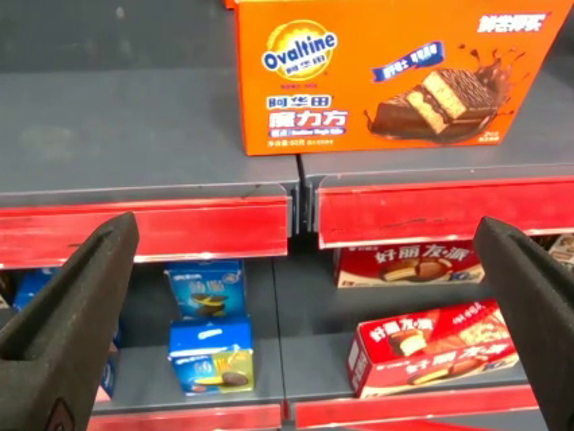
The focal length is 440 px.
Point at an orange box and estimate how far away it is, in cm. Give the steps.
Location: (402, 74)
Endpoints: (239, 78), (534, 78)
Span in the image = 534 - 239 = 295 px
True span ≈ 17.5 cm
Distance from the camera = focal length × true span / span in the image = 440 × 17.5 / 295 = 26.1 cm
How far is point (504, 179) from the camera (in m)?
0.29
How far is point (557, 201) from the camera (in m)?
0.30
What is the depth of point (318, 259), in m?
0.69
